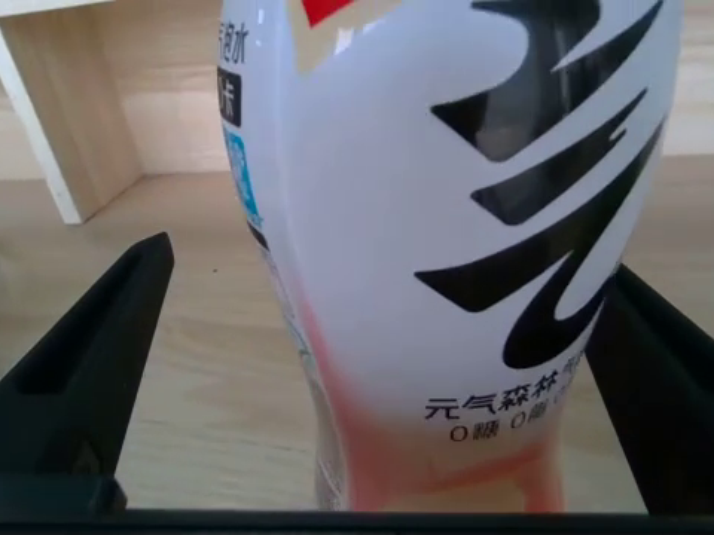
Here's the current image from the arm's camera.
| camera proximity point column 183, row 344 vs point column 615, row 378 | point column 615, row 378 |
| point column 61, row 404 z-depth (cm) | 7.0 |
| point column 643, row 352 camera distance (cm) | 8.9 |
| farther of point column 182, row 51 and point column 136, row 141 | point column 136, row 141 |
| point column 696, row 171 distance from lens (cm) | 34.5 |
